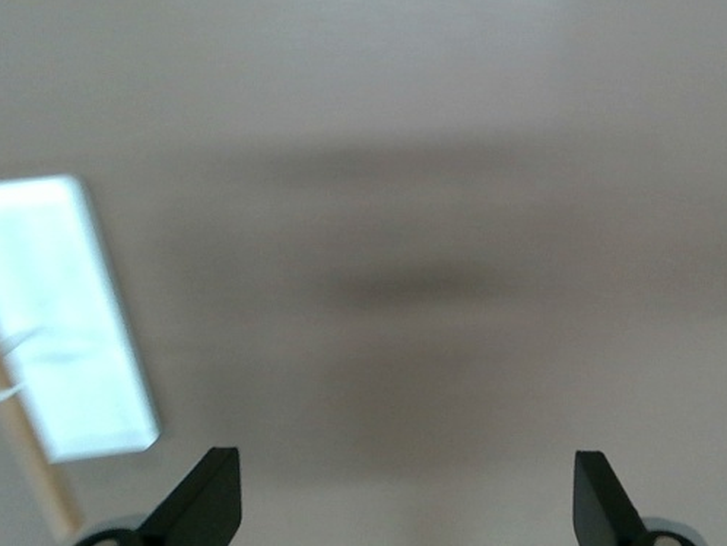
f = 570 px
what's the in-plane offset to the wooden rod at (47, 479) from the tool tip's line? left: 25.5 centimeters and down: 10.9 centimeters
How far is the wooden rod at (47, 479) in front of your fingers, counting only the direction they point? 20.0 centimeters
